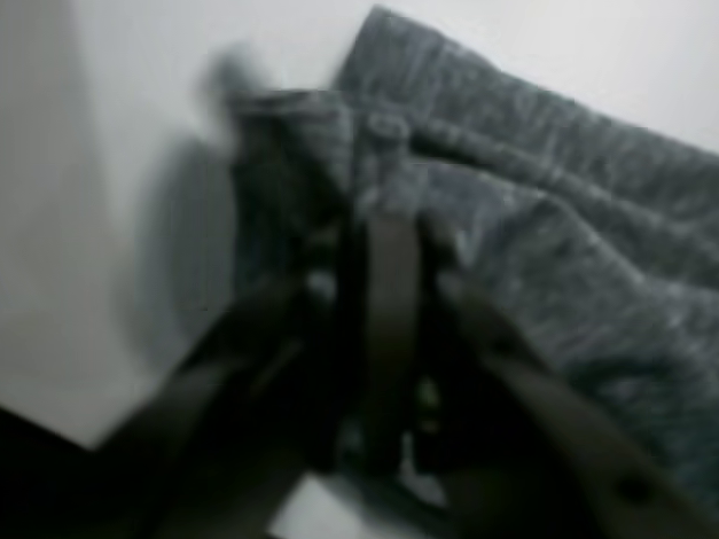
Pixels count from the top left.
Operator: How far into the scene is the t-shirt at <710, 329>, counting from the camera?
Options: 1.0 inches | 3.4 inches | 1.8 inches | 6.4 inches
Robot: 6.4 inches
Operator: How far into the scene is the point at <192, 88>, counting from the camera?
Options: 14.3 inches | 7.4 inches | 2.0 inches | 3.9 inches
Robot: 7.4 inches
Operator: How far into the scene is the point at <506, 49>, counting from the camera?
Options: 7.3 inches | 3.5 inches | 1.7 inches
Robot: 7.3 inches
Operator: How far into the scene is the point at <604, 146>, counting from the camera?
Options: 11.8 inches | 6.4 inches
Robot: 6.4 inches
